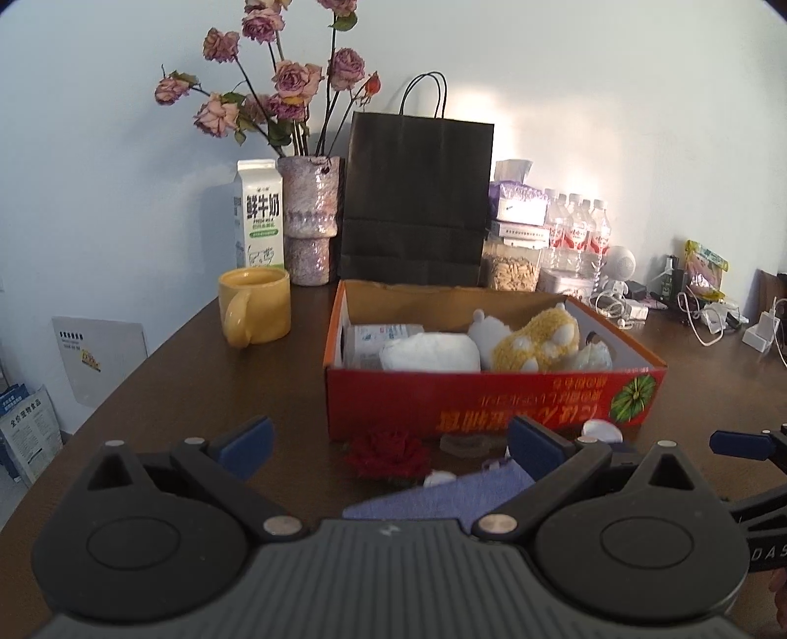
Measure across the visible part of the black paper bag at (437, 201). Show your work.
Actual size ≈ 25.1 cm
Edges: (344, 195), (488, 205)
Size in pixels = √((488 − 344)² + (205 − 195)²) = 144 px
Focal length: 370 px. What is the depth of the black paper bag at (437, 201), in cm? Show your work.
Distance from the camera = focal length × actual size ÷ size in pixels = 370 × 25.1 ÷ 144 = 64.5 cm
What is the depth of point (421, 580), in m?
0.045
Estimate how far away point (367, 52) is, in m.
0.588
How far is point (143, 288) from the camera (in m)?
0.777
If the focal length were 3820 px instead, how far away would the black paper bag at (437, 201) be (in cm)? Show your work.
Distance from the camera = focal length × actual size ÷ size in pixels = 3820 × 25.1 ÷ 144 = 665.8 cm
